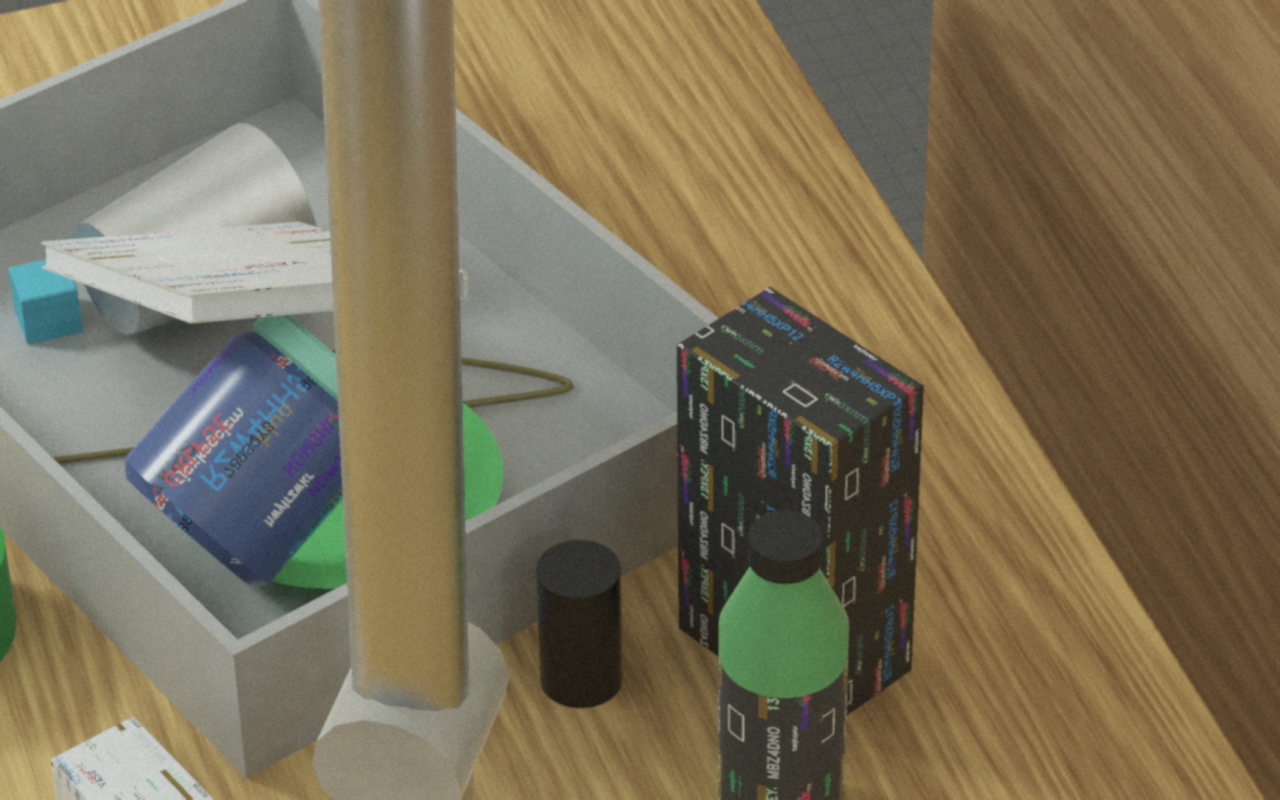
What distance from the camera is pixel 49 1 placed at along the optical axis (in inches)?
136.56

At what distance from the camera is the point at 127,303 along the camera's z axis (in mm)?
2019

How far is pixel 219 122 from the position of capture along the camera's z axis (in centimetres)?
218.2

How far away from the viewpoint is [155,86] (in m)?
2.140

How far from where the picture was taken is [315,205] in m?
2.137

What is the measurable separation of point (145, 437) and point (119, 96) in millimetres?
314

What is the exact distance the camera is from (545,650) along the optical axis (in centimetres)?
185.5

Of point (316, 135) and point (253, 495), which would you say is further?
point (316, 135)

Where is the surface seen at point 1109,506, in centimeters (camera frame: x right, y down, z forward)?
(26.8, 6.1, 240.6)

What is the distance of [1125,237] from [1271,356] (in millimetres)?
179

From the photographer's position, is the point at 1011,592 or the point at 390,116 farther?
the point at 1011,592

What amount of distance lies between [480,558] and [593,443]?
0.154 m

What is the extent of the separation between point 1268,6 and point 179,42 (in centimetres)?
54.5

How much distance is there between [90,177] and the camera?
7.038 ft

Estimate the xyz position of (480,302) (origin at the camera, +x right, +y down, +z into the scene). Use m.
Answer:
(-0.079, -0.048, 2.077)

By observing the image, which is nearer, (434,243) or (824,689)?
(434,243)

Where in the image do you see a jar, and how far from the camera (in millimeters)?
[249, 450], 1838 millimeters

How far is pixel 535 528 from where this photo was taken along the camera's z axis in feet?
6.145

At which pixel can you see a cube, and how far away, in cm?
(44,302), 204.3 cm
